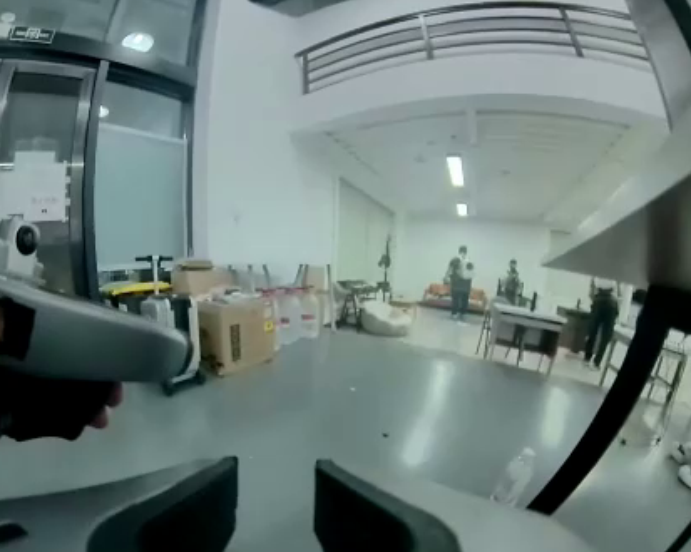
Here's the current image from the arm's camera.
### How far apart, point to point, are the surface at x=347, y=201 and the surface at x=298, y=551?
195.5 inches

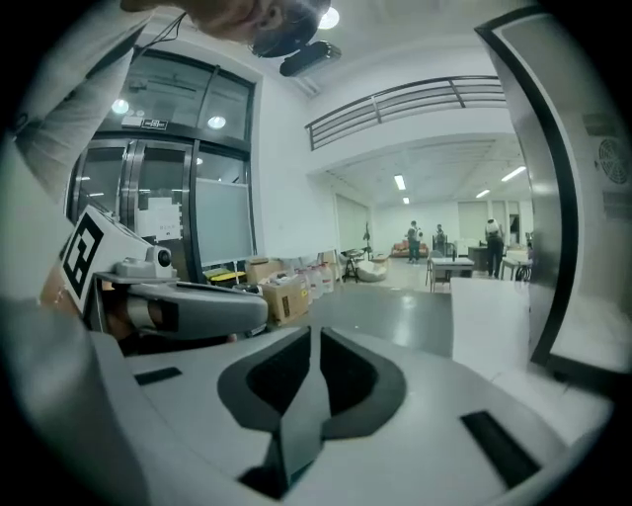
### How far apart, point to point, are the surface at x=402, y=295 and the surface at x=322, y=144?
136.1 inches

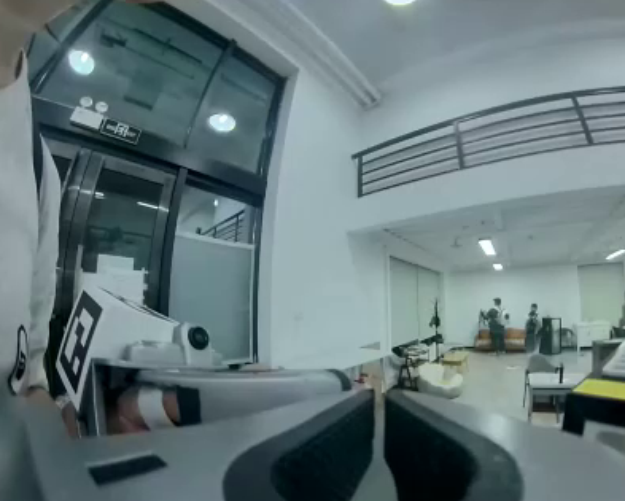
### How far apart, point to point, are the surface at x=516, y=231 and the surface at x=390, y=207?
86.1 inches

